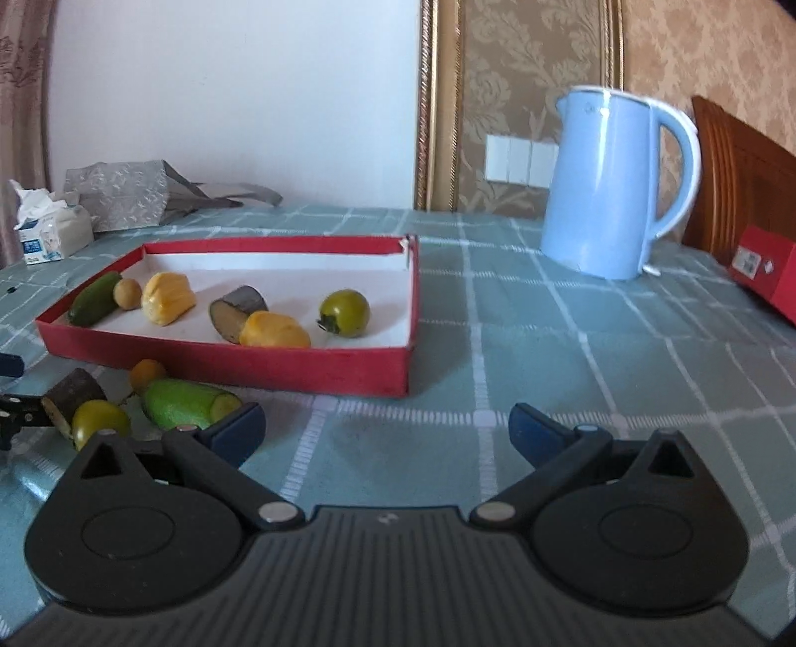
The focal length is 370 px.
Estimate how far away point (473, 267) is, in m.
0.402
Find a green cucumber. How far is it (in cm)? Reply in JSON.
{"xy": [95, 302], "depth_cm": 26.5}
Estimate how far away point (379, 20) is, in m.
0.611
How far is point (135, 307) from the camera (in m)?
0.292
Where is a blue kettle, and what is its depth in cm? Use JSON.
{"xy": [601, 228], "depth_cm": 38.4}
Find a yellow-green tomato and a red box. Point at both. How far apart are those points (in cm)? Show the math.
Yellow-green tomato: at (347, 308), depth ≈ 24.7 cm
Red box: at (379, 264), depth ≈ 36.6 cm
Gap across the image ≈ 5.0 cm
Depth gap = 36.6 - 24.7 = 11.9 cm
Distance = sqrt(gap across the image^2 + depth gap^2) = sqrt(5.0^2 + 11.9^2) = 12.9 cm
